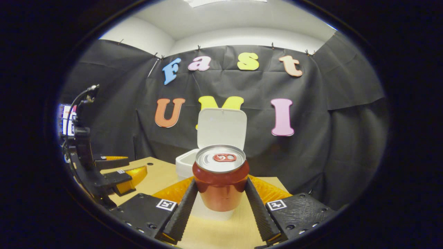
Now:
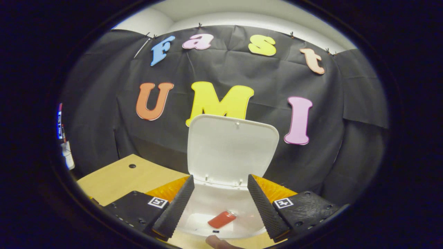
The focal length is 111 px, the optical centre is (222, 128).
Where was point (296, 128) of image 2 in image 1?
[280, 123]
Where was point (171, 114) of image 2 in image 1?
[184, 122]
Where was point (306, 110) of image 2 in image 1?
[287, 108]
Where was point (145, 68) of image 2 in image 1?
[160, 86]
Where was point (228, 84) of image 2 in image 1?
[225, 96]
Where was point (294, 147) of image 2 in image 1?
[283, 140]
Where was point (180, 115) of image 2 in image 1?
[191, 122]
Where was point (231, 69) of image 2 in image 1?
[226, 85]
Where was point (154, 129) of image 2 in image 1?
[171, 134]
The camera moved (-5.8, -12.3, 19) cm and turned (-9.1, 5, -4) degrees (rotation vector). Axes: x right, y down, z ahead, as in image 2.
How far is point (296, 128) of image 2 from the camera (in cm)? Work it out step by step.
Match in image 1: (280, 123)
Lens distortion: too large to triangulate
Depth by eye ≈ 50.9 cm
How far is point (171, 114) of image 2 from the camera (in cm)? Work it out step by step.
Match in image 1: (184, 122)
Lens distortion: too large to triangulate
Depth by eye ≈ 61.8 cm
